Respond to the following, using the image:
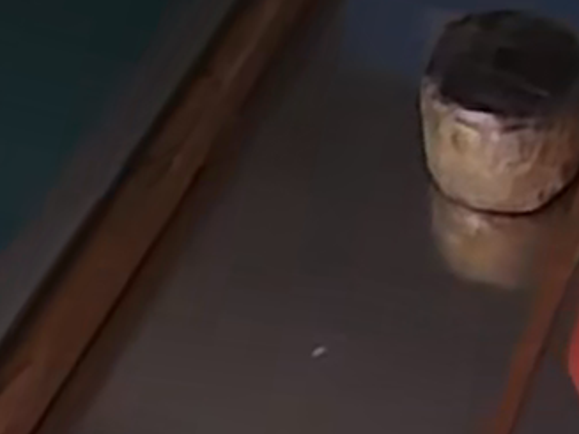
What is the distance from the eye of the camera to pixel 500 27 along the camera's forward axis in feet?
2.191

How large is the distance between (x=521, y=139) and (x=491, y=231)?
84 millimetres

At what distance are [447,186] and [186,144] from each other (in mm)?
146

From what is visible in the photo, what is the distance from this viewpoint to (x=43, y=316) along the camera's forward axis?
65.9 centimetres

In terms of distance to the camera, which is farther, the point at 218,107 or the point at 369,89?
the point at 369,89

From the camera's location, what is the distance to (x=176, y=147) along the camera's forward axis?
2.327 feet

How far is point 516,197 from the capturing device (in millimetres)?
687

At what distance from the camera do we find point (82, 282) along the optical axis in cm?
67.4

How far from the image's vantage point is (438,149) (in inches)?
26.76

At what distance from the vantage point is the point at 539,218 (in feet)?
2.309

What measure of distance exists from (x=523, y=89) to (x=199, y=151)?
0.190 metres

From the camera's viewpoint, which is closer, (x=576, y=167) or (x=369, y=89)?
(x=576, y=167)

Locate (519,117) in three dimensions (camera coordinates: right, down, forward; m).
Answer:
(0.117, -0.050, 0.638)

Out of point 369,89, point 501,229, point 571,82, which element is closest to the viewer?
point 571,82

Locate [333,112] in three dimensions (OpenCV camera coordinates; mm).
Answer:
(52, -123, 1503)

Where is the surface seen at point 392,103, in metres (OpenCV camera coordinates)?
(0.121, -0.134, 1.497)

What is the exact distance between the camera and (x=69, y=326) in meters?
0.666

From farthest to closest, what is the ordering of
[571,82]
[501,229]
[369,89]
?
[369,89]
[501,229]
[571,82]

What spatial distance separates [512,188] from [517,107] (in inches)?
2.27

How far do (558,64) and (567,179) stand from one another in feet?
0.245

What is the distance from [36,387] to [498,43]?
0.292 m

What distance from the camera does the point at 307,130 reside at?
152.8 centimetres
